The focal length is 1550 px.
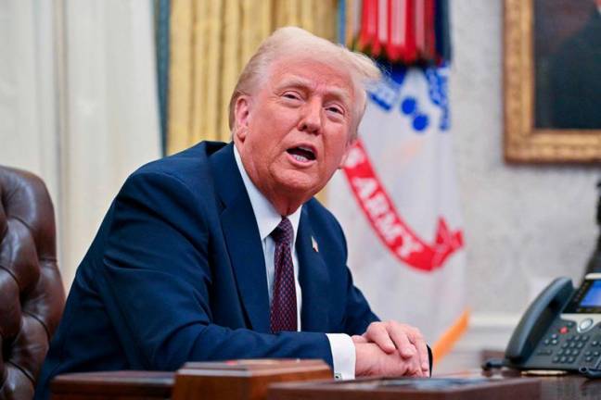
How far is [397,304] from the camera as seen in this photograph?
720cm

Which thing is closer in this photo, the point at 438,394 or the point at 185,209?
the point at 438,394

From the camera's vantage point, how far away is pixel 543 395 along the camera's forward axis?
9.13ft

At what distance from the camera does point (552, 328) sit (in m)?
3.95

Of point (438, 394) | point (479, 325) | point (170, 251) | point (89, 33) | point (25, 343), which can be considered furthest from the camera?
point (479, 325)

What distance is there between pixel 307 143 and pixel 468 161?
164 inches

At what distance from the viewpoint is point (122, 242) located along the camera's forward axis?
11.2 feet

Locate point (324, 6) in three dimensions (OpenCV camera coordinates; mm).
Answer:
(107, -882, 7052)

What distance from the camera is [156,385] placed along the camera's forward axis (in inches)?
79.4

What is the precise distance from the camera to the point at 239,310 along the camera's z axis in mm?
3532

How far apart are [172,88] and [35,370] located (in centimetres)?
284

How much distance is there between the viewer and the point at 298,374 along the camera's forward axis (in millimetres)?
2076

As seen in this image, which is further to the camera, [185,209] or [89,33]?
[89,33]

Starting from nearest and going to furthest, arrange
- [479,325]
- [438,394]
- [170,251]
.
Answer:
1. [438,394]
2. [170,251]
3. [479,325]

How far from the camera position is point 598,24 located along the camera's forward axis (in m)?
7.99

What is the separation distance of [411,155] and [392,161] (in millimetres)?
93

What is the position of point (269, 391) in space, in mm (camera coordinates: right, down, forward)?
(-39, 240, 1944)

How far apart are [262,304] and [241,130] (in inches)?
24.0

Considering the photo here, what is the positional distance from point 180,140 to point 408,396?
478 centimetres

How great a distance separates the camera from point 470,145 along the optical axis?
8008 mm

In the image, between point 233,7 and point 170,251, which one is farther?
point 233,7

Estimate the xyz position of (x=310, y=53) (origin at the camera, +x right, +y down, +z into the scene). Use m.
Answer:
(0.02, -0.37, 3.92)

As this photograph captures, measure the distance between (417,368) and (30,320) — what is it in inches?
46.0
